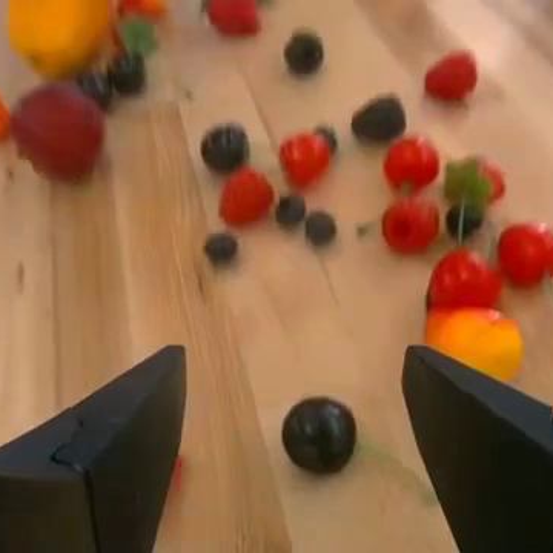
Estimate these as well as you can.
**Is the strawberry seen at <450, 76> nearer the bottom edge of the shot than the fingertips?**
No

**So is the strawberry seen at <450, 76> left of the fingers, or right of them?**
Right

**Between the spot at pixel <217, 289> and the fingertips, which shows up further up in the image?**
The spot at pixel <217, 289>

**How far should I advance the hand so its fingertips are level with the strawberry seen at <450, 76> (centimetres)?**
Around 18.7 cm

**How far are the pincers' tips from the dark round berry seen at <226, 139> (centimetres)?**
Around 16.4 cm

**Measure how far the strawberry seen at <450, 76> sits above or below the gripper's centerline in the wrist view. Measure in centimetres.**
Up 6.8 cm

